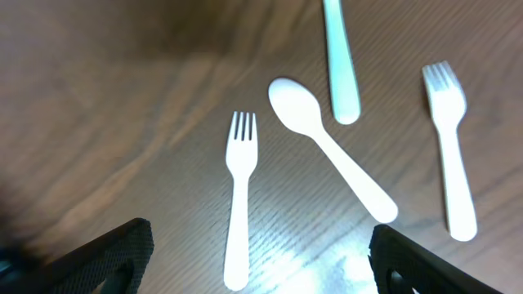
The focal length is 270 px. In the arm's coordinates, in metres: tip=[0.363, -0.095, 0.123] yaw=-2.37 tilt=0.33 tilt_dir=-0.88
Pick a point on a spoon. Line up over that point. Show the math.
Spoon: pixel (295, 104)
Spot straight below the gripper: (255, 170)
Error right in the picture: about 0.032 m
Error up in the picture: about 0.056 m
Picture right, in the arm's axes = (cos(yaw), sin(yaw)) = (cos(-2.37), sin(-2.37)) = (-0.717, -0.697)
Picture up, in the arm's axes = (-sin(yaw), cos(yaw)) = (0.697, -0.717)
Move = error right * picture right + error up * picture up = 0.032 * (-0.717, -0.697) + 0.056 * (0.697, -0.717) = (0.016, -0.062) m
New position = tip + move = (0.363, -0.095) + (0.016, -0.062) = (0.379, -0.157) m
Distance to move = sqrt(0.016^2 + (-0.062)^2) = 0.064 m
Lined up before the move (within 0.02 m)? 0.064 >= 0.02, so no
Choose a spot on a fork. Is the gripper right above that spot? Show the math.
Fork: pixel (447, 101)
Spot straight below the gripper: (255, 170)
Error right in the picture: about 0.160 m
Error up in the picture: about 0.059 m
Picture right, in the arm's axes = (cos(yaw), sin(yaw)) = (cos(-2.37), sin(-2.37)) = (-0.717, -0.697)
Picture up, in the arm's axes = (-sin(yaw), cos(yaw)) = (0.697, -0.717)
Move = error right * picture right + error up * picture up = 0.160 * (-0.717, -0.697) + 0.059 * (0.697, -0.717) = (-0.074, -0.154) m
New position = tip + move = (0.363, -0.095) + (-0.074, -0.154) = (0.289, -0.249) m
Distance to move = sqrt((-0.074)^2 + (-0.154)^2) = 0.171 m
Lined up (within 0.02 m)? 0.171 >= 0.02, so no
